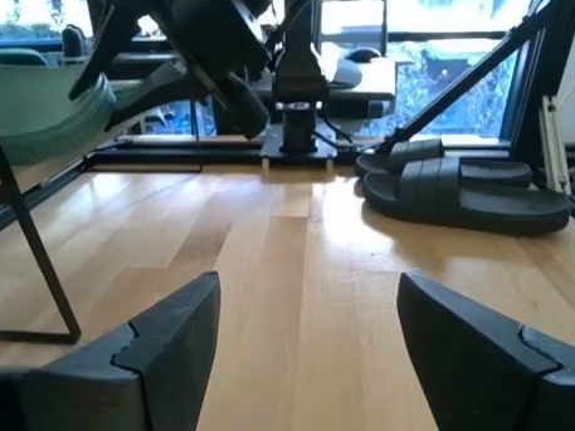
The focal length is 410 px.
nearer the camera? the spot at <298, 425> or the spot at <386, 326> The spot at <298, 425>.
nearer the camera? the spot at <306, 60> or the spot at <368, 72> The spot at <306, 60>.
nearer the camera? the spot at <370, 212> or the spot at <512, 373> The spot at <512, 373>.
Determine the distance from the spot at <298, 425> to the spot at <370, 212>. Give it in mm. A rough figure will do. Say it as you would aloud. Three hundred twenty millimetres.
